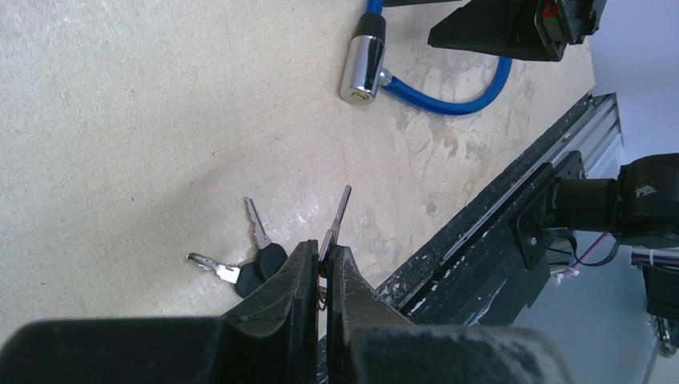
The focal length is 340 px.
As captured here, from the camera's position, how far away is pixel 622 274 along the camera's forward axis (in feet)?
1.97

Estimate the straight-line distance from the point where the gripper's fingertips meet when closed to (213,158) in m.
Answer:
0.09

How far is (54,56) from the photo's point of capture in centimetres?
15.0

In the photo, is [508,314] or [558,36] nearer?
[558,36]

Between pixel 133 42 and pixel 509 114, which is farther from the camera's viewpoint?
pixel 509 114

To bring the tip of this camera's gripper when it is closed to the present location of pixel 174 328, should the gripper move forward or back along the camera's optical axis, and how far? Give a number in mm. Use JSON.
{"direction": "back", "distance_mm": 116}

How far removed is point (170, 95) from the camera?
17.7cm

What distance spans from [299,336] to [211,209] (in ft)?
0.45

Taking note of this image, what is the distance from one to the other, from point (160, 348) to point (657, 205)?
1.384ft

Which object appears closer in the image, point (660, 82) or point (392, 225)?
point (392, 225)

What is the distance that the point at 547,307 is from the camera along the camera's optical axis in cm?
42.8

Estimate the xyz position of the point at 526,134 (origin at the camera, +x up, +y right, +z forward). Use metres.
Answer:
(0.072, 0.216, 0.408)

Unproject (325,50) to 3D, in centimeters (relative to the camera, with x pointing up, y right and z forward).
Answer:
(9.9, -1.3, 23.5)

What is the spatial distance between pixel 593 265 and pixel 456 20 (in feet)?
1.45

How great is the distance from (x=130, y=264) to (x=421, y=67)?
257 mm

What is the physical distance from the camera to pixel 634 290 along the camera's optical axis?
643 mm

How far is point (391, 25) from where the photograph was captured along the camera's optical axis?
0.27 metres

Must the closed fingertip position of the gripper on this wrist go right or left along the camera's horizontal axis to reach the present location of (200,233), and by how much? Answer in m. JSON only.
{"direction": "left", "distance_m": 0.071}

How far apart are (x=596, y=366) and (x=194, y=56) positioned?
0.69 metres

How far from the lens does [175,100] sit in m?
0.18

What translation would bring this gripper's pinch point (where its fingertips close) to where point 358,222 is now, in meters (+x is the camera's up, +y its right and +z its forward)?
(0.004, 0.018, 0.106)

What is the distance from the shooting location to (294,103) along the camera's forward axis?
22.1 centimetres

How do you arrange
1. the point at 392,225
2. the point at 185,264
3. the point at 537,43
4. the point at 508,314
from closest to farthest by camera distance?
1. the point at 185,264
2. the point at 537,43
3. the point at 392,225
4. the point at 508,314

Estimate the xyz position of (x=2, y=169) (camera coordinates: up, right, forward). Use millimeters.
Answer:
(11, -141, 140)

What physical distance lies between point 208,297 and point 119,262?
0.05 metres

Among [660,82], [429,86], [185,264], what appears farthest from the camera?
[660,82]

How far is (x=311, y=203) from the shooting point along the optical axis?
229 mm
